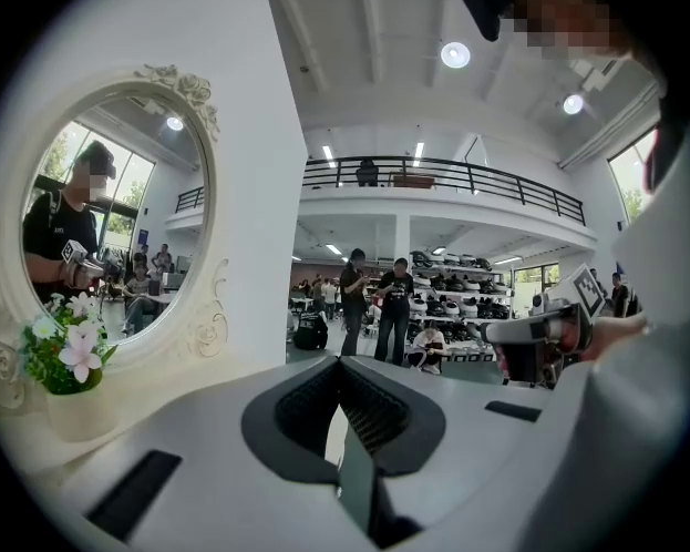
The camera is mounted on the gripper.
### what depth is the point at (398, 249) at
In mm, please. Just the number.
2549

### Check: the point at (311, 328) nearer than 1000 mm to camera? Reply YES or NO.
NO

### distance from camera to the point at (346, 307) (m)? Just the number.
2.169

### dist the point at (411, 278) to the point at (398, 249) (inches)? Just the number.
21.5

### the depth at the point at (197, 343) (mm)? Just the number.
352

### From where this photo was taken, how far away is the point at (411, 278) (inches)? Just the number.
88.6

